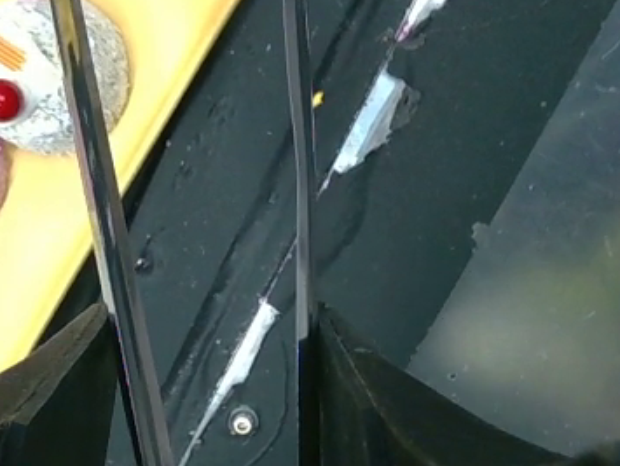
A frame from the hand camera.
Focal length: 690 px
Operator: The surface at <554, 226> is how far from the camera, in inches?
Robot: about 10.5 inches
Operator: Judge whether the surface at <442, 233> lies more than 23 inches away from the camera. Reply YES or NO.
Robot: NO
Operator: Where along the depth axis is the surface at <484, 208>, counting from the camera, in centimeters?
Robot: about 26.2 centimeters
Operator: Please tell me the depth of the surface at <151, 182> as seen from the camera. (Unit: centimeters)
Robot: about 25.6 centimeters
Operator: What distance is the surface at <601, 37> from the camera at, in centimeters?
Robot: about 25.0 centimeters
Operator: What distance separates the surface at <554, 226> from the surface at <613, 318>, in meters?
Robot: about 0.046 meters
